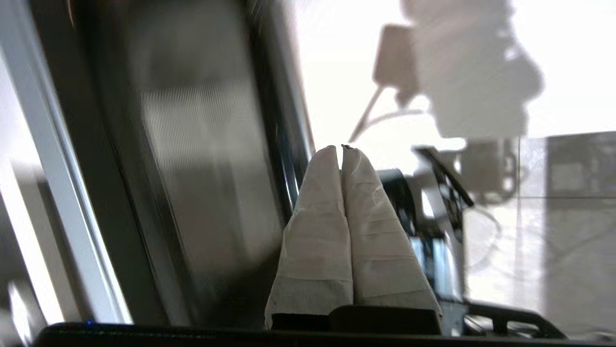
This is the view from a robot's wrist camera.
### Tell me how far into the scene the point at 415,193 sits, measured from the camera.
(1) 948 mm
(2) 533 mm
(1)

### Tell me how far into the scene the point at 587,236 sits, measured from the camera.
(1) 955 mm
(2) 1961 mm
(1)

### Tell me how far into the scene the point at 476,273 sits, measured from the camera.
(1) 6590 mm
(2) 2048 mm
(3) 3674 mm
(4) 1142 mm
(4)

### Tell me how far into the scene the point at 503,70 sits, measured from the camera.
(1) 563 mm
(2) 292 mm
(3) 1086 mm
(2)

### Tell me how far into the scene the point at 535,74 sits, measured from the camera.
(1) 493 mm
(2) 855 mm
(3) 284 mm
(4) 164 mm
(3)

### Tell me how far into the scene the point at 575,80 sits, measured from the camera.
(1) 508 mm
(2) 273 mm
(2)

